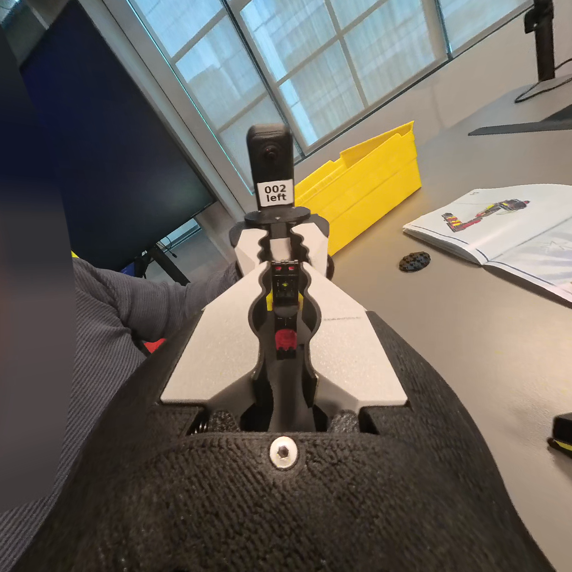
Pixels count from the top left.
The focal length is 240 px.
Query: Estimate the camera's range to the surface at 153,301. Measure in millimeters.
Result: 378 millimeters
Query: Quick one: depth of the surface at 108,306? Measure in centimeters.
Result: 32.1 centimeters
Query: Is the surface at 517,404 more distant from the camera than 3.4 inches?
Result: yes
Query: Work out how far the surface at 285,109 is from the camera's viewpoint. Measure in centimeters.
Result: 243.0 centimeters
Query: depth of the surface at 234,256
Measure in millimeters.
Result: 2881 millimeters
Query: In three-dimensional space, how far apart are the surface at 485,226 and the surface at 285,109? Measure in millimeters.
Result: 2804 millimeters
